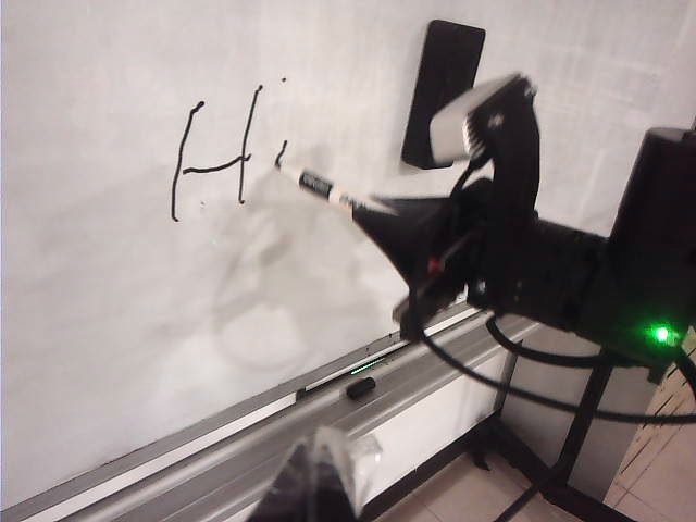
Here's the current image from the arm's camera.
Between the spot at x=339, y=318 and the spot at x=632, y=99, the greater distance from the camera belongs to the spot at x=632, y=99.
